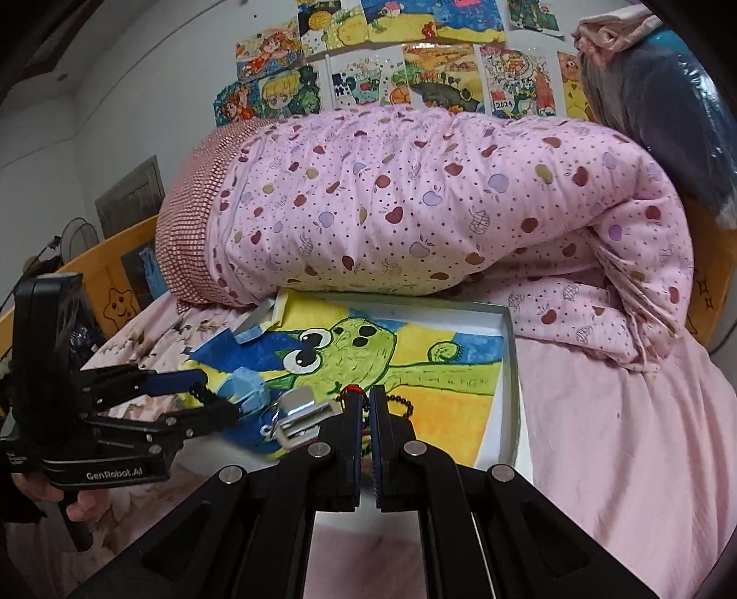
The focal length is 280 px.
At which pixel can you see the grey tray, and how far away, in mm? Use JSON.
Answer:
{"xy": [511, 350], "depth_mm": 273}

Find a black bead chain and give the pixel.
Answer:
(402, 401)

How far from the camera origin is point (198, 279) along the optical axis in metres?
0.44

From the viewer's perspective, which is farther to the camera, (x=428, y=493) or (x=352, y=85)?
(x=352, y=85)

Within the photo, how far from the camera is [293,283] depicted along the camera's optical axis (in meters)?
0.40

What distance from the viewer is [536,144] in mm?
198

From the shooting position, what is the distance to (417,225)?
0.26 meters

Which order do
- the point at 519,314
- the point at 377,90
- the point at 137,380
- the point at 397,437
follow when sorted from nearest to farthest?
the point at 397,437, the point at 137,380, the point at 519,314, the point at 377,90

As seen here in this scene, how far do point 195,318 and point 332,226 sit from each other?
380mm

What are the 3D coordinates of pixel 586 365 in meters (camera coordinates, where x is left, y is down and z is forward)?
(-0.255, 0.052, 0.250)

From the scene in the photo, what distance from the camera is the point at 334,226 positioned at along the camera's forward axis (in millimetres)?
303

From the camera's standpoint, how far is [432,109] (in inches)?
14.05

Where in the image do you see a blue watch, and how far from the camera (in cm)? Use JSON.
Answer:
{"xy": [248, 390], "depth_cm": 27.0}

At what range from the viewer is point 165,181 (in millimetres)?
1089

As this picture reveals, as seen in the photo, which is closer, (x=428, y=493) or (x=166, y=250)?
(x=428, y=493)

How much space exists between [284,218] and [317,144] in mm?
141

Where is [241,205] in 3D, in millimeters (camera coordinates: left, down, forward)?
(189, -177, 380)

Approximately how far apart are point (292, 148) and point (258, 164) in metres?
0.06

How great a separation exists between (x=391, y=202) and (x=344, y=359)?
0.19 metres

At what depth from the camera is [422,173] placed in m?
0.26
